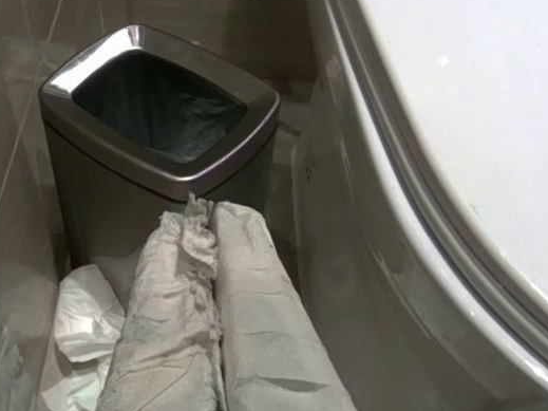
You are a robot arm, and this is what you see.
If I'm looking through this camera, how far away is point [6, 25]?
Approx. 0.637 m.

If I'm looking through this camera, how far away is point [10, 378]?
Approx. 0.363 m.

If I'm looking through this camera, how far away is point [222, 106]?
Approx. 0.761 m.

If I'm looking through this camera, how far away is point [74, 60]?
Approx. 0.743 m.

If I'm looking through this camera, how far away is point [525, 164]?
Approx. 0.462 m.

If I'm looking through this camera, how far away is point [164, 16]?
Approx. 1.102 m.

